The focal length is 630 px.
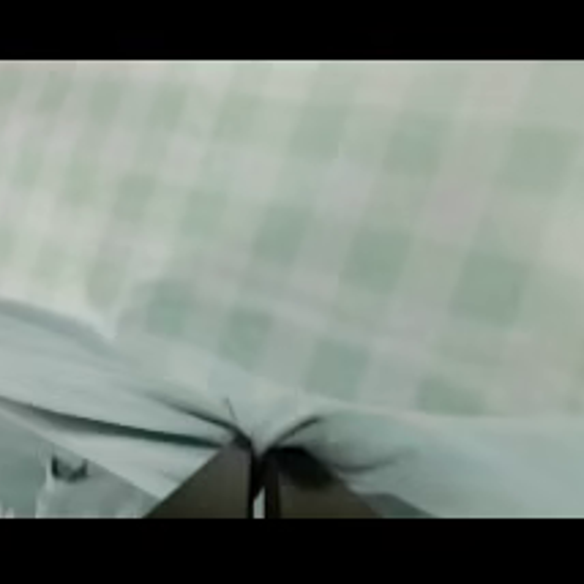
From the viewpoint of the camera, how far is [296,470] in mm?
156

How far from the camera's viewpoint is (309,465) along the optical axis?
0.526 feet

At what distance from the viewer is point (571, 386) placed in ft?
1.15

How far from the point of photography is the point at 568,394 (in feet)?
1.15

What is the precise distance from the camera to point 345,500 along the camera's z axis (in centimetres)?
13.8

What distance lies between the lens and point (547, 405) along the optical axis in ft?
1.16

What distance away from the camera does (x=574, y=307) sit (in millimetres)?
364
